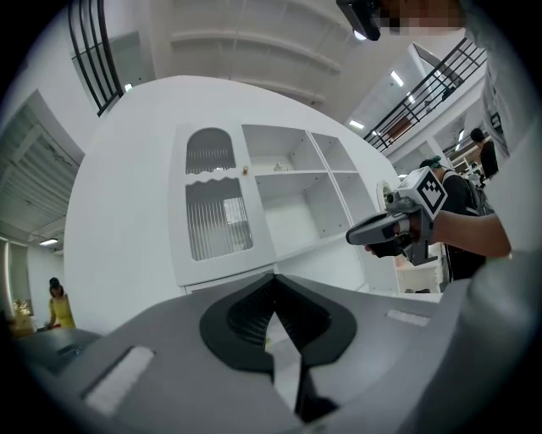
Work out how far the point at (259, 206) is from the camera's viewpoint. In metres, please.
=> 0.411
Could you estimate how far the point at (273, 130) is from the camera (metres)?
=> 0.615
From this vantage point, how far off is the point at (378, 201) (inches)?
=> 43.1
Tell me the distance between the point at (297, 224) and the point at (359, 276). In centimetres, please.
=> 60.4
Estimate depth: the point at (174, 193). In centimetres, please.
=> 33.9
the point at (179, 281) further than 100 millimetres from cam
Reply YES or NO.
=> YES
